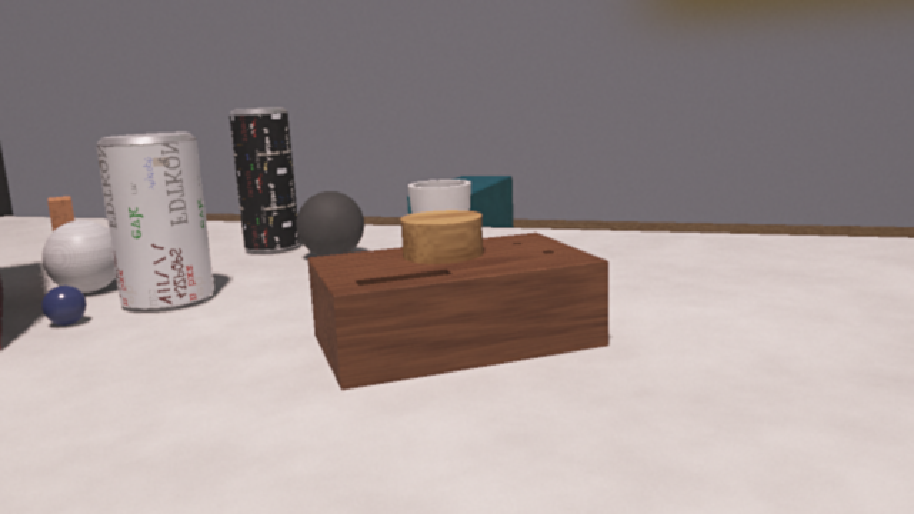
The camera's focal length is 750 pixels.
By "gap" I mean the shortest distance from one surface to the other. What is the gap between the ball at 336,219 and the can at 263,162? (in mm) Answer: 27
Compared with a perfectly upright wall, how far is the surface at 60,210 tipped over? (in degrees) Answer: 0
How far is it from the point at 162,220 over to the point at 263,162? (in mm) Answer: 181
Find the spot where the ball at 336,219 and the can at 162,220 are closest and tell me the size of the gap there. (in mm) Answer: 99
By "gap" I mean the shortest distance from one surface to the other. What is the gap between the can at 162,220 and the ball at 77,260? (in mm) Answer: 27
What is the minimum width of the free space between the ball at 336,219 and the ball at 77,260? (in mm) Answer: 143
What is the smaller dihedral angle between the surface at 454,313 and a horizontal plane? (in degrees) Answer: 90
